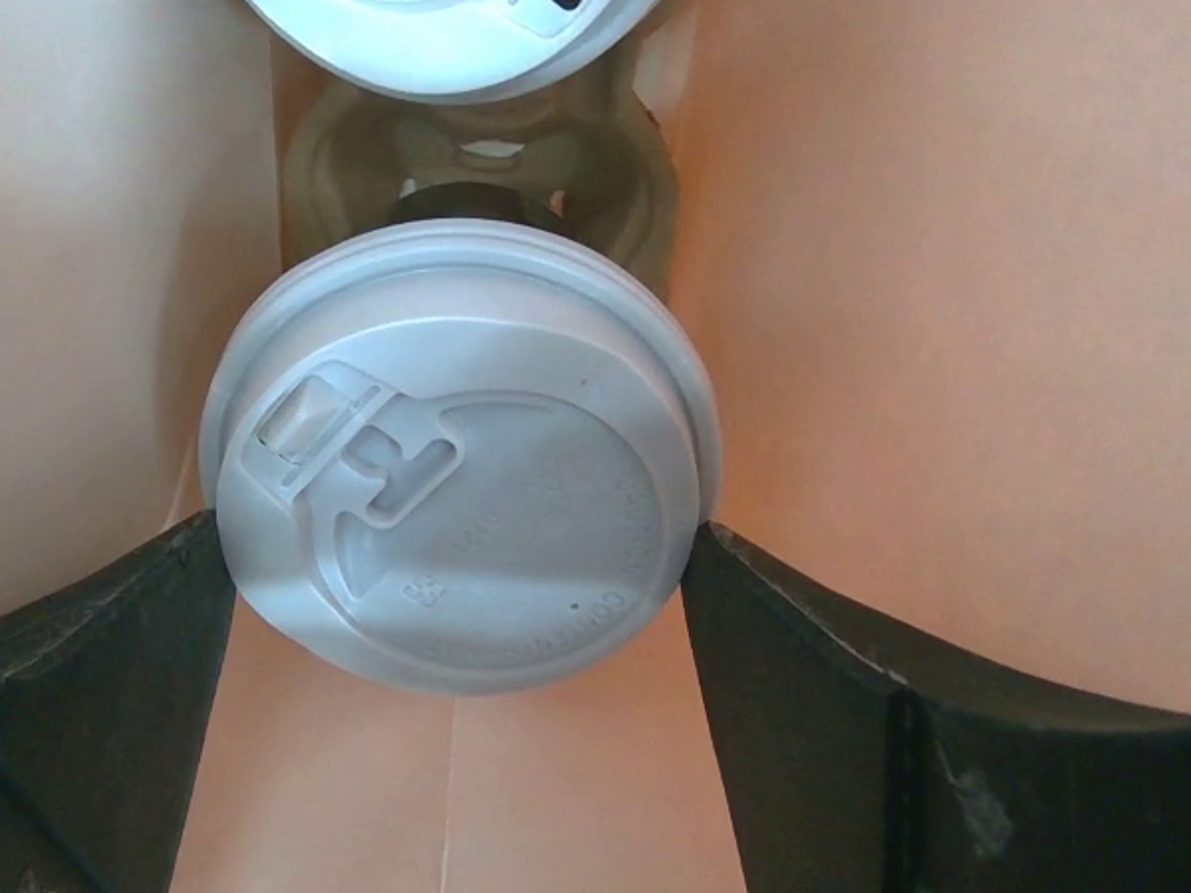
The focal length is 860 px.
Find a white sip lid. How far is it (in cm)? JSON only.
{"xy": [457, 441], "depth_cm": 13.0}
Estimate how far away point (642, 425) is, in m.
0.128
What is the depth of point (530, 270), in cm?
12.8
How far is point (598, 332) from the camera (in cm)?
12.4
